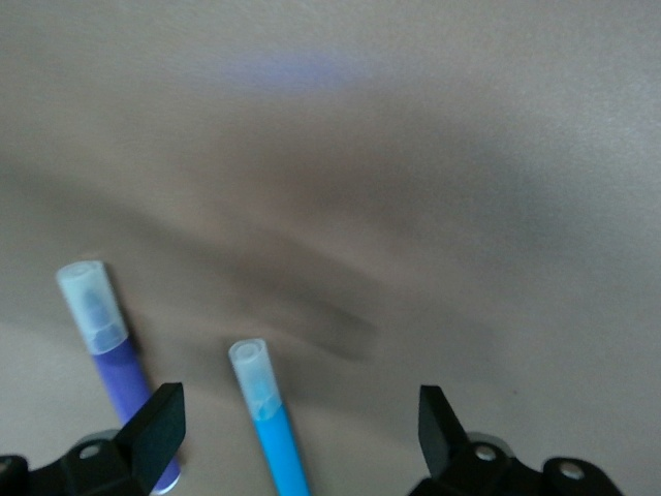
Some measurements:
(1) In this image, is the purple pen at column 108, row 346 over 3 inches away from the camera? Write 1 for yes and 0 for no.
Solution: 1
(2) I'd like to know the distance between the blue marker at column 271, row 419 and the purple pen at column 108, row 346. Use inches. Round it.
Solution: 3
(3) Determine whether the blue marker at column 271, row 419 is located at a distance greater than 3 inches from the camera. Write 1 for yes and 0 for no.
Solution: 1
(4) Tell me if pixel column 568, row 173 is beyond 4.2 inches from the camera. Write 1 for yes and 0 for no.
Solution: 1
